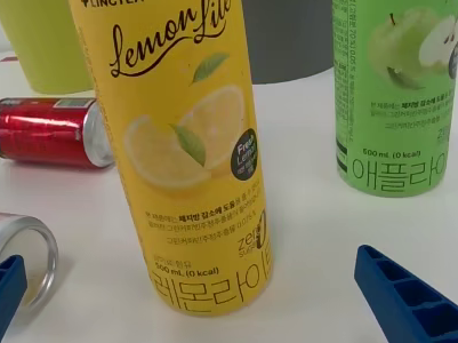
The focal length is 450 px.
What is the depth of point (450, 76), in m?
0.228
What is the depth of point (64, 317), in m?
0.226
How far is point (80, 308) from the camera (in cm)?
22.9
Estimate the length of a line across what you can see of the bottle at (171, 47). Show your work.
True size ≈ 5.7 cm
Edge pixels: (90, 68), (243, 30)
Size in the image = √((243 - 90)² + (68 - 30)²) = 158 px
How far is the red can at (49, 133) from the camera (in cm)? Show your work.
True size ≈ 5.0 cm
Edge pixels: (49, 98), (49, 162)
Size in the image = 162 - 98 = 64 px
Depth = focal length · true size / size in the image = 450 · 5.0 / 64 = 35.2 cm
